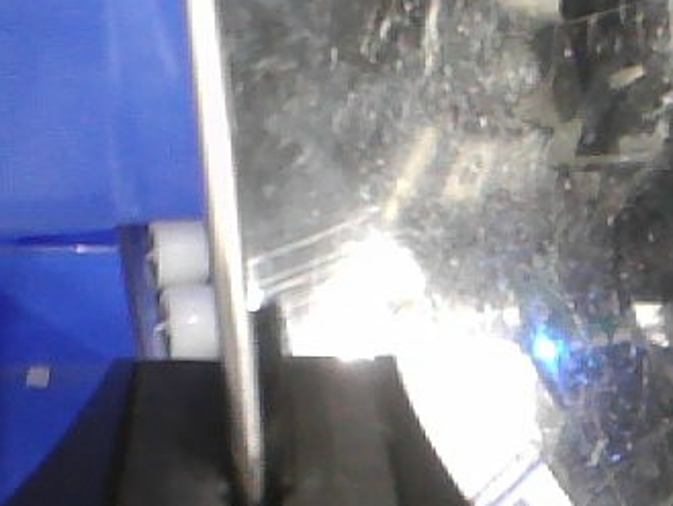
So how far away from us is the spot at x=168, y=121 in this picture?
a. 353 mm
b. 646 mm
a
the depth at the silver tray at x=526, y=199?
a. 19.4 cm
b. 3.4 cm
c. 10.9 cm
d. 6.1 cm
a
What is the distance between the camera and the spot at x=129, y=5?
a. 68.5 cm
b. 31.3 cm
b
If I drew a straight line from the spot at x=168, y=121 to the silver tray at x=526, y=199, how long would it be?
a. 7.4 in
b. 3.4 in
a
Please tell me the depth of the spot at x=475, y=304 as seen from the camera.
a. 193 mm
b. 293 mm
a
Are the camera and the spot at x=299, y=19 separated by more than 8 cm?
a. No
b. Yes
b
